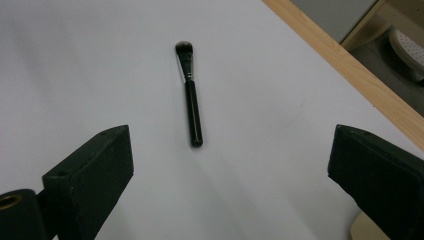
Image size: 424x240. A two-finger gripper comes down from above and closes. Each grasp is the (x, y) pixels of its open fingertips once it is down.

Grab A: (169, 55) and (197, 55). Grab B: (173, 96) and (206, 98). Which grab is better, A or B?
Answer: B

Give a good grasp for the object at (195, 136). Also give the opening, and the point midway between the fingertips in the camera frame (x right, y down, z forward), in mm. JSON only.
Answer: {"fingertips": [[173, 89], [204, 88]], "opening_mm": 34, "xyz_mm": [-24, -34, 238]}

